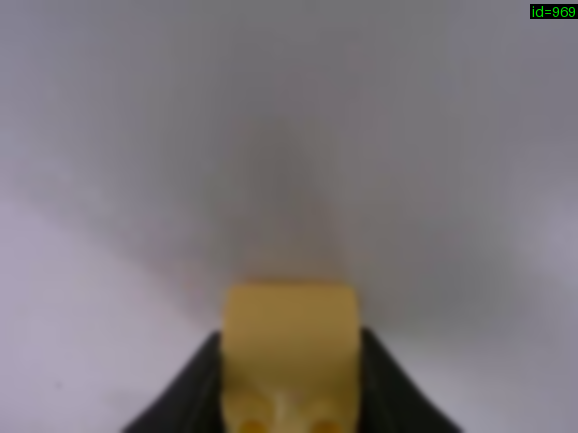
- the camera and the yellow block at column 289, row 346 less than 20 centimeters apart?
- Yes
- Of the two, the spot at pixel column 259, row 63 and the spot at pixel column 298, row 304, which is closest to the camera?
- The spot at pixel column 259, row 63
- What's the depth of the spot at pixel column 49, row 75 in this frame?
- 7.3 centimeters
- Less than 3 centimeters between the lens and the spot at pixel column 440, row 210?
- No
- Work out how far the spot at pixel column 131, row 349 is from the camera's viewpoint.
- 13.2 centimeters
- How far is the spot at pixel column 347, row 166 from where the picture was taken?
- 7.4 centimeters
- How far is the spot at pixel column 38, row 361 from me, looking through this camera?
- 15.0 centimeters
